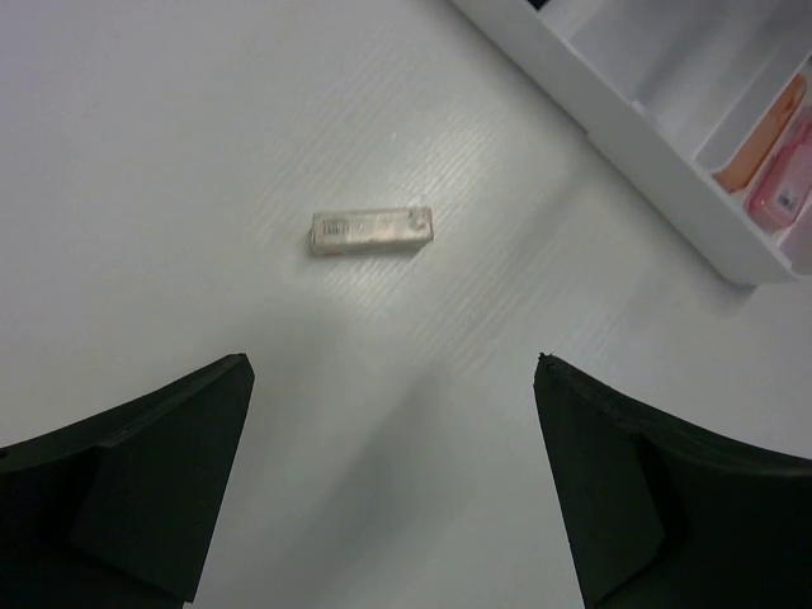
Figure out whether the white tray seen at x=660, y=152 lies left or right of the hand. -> right
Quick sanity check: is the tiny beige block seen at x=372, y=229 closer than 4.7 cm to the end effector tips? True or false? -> false
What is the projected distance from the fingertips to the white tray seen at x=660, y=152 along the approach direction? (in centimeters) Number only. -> 13.3
